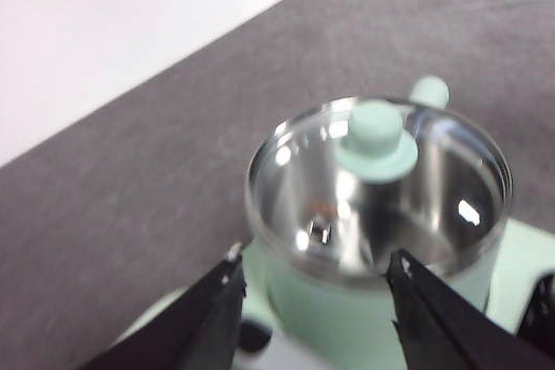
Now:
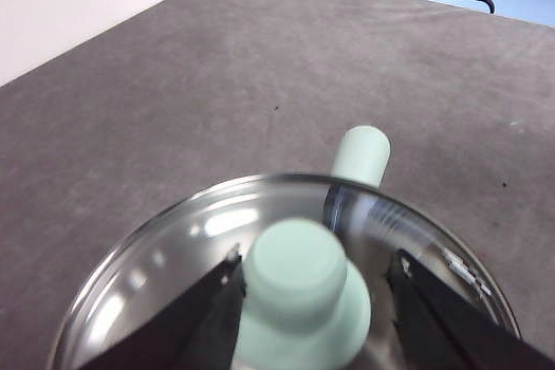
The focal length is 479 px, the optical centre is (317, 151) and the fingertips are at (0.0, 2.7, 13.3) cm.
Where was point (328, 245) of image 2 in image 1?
[392, 113]
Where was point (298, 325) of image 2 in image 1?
[374, 150]
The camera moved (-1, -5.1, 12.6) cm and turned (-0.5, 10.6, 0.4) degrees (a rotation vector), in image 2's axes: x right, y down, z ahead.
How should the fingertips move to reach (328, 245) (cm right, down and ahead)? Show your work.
In image 1: (392, 113)
Lens distortion: small
Without the rotation = (392, 113) rotated by (0.5, -10.6, -0.4) degrees = (303, 109)
Shift in y = 109 - 245 = -136 px
Pixels from centre = 109 - 151 = -42 px
Depth = (focal length * move down - pixels from centre * move ahead) / shift = (479 * (-5.1) - (-42) * 12.6) / (-136) = (-2442.9 - (-529.2)) / (-136) = -1913.7 / (-136) = 14.1 cm
Right of the camera = (x - centre x) * depth / focal length = (328 - 317) * 14.1 / 479 = 0.3 cm
Down from the camera = (y - centre y) * depth / focal length = (245 - 151) * 14.1 / 479 = 2.8 cm
Offset = (right, down, depth) - fingertips = (0.3, 2.8, 14.1) - (0.0, 2.7, 13.3) = (0.3, 0.1, 0.8) cm
Between the fingers? maybe
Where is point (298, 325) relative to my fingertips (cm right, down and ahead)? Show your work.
In image 1: (374, 150)
Lens distortion: small
Without the rotation = (374, 150) rotated by (0.5, -10.6, -0.4) degrees = (285, 146)
Shift in y = 146 - 325 = -179 px
Pixels from centre = 146 - 151 = -5 px
Depth = (focal length * move down - pixels from centre * move ahead) / shift = (479 * (-5.1) - (-5) * 12.6) / (-179) = (-2442.9 - (-63)) / (-179) = -2379.9 / (-179) = 13.3 cm
Right of the camera = (x - centre x) * depth / focal length = (298 - 317) * 13.3 / 479 = -0.5 cm
Down from the camera = (y - centre y) * depth / focal length = (325 - 151) * 13.3 / 479 = 4.8 cm
Offset = (right, down, depth) - fingertips = (-0.5, 4.8, 13.3) - (0.0, 2.7, 13.3) = (-0.5, 2.1, 0.0) cm
Between the fingers? no
